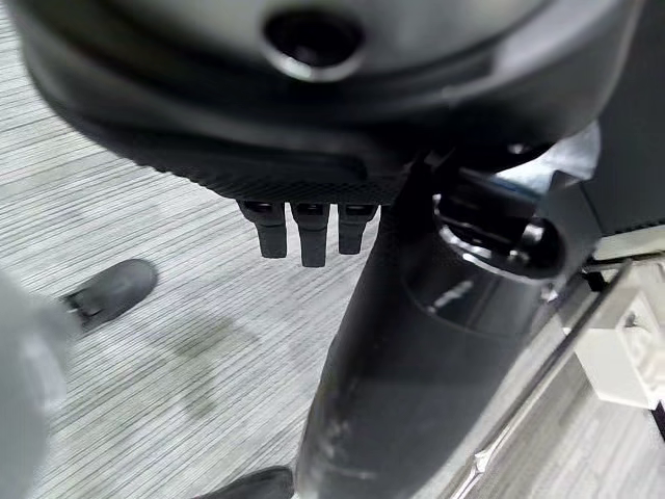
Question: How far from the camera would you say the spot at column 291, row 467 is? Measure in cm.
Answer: 60.2

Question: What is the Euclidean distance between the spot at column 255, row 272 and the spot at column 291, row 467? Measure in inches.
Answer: 14.8

